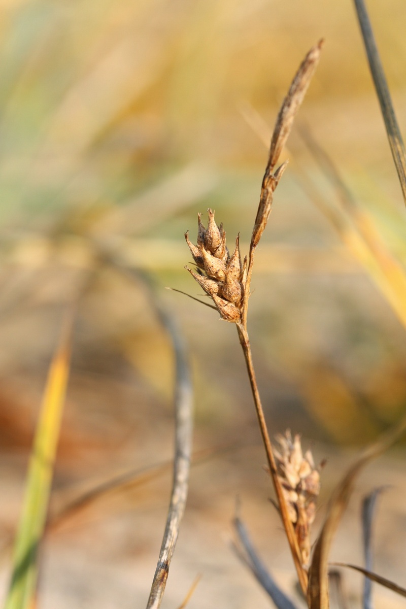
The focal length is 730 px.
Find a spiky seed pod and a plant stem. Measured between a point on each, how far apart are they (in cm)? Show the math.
Spiky seed pod: pixel (298, 487), depth ≈ 14.4 cm
Plant stem: pixel (271, 459), depth ≈ 13.9 cm
Gap across the image ≈ 0.9 cm
Depth gap = 14.4 - 13.9 = 0.5 cm
Total distance = √(gap across the image² + depth gap²) = √(0.9² + 0.5²) = 1.0 cm
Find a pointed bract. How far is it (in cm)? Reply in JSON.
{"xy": [211, 234], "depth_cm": 12.3}
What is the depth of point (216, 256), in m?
0.124
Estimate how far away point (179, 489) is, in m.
0.162
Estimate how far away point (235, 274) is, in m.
0.125
